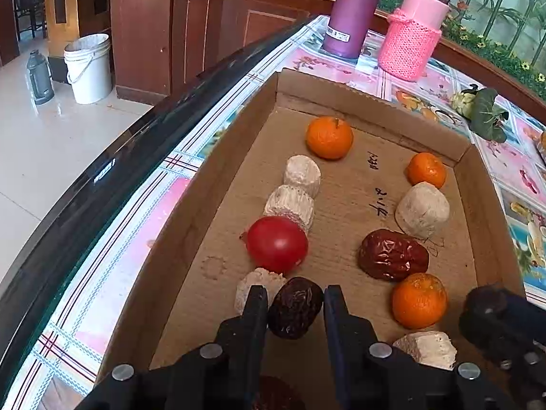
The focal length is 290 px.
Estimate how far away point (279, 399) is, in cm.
10.3
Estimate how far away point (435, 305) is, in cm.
13.6
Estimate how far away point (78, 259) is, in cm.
13.4
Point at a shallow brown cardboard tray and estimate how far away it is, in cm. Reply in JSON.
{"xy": [181, 295], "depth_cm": 13.9}
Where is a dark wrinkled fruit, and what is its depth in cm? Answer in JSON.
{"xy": [298, 301], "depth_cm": 11.6}
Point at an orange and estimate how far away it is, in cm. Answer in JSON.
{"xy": [420, 299], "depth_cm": 13.6}
